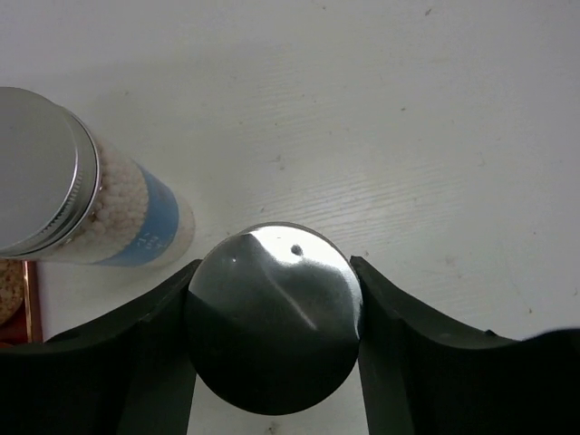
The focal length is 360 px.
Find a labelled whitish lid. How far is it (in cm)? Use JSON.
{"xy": [49, 165], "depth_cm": 11.5}
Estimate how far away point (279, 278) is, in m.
0.103
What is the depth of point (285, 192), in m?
0.266
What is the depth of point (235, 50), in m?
0.285
